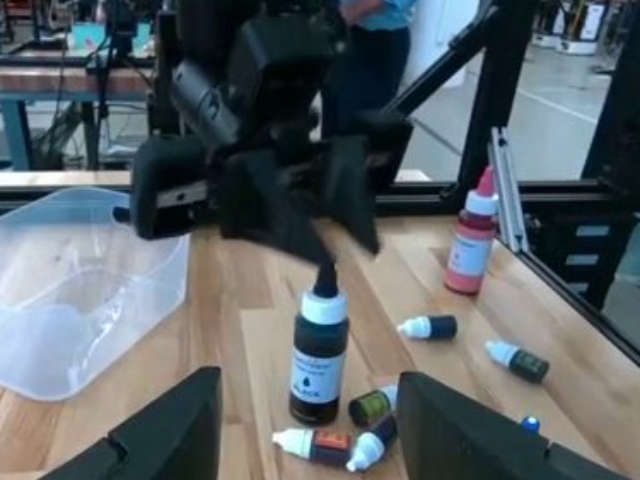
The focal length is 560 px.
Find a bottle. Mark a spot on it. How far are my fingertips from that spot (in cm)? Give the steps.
Where the fingertips would meet: at (321, 398), depth ~ 11.0 cm
Bottle: at (477, 228), depth ~ 51.3 cm
Forward = object depth - fingertip depth = 51.3 - 11.0 = 40.3 cm
Right of the fingertips ~ 18.2 cm
Down from the fingertips ~ -8.8 cm
Distance = sqrt(forward**2 + right**2 + down**2) = sqrt(40.3**2 + 18.2**2 + (-8.8)**2) = 45.1 cm
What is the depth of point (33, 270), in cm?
55.1
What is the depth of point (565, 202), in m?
0.731
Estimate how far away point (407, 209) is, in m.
0.718
